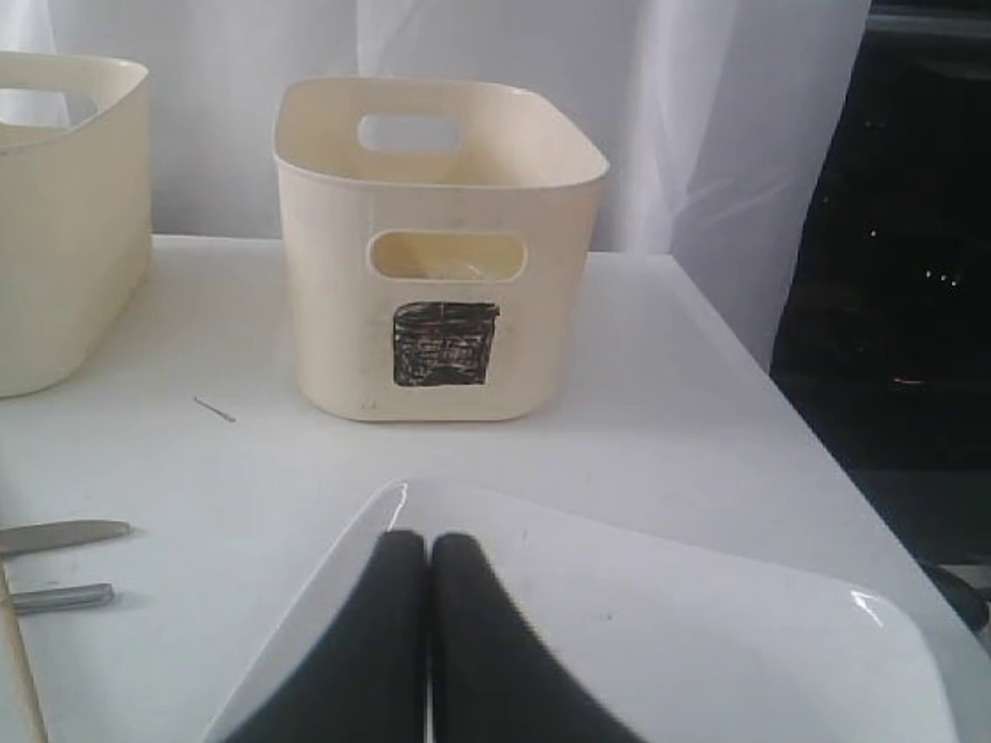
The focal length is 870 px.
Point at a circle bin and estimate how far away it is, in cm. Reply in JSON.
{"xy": [436, 261], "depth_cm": 63.0}
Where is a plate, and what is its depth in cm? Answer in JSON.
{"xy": [784, 681], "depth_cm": 32.7}
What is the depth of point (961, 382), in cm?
139.5
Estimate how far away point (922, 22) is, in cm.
112.6
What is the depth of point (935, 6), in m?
1.114
